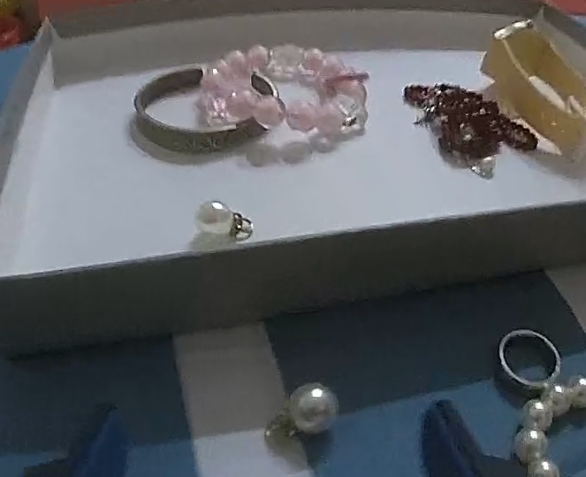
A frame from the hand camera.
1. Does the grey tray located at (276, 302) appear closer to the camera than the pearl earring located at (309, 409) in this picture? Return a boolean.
False
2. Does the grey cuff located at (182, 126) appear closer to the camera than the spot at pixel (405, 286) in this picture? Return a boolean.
False
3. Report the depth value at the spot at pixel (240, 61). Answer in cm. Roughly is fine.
Approximately 27 cm.
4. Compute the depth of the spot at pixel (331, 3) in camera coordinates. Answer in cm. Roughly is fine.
Approximately 30 cm.
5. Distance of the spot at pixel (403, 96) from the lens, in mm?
Approximately 266 mm.
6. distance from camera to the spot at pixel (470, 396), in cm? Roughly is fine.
Approximately 15 cm.
